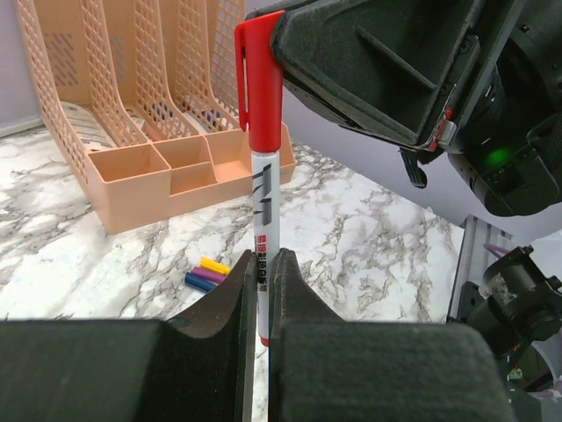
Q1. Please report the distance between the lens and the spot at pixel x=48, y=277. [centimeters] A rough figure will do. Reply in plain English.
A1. Depth: 38 cm.

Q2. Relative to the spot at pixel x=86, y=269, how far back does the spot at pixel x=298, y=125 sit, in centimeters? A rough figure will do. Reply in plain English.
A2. The spot at pixel x=298, y=125 sits 38 cm further back.

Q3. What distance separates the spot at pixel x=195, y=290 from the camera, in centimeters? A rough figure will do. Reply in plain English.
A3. Roughly 42 cm from the viewpoint.

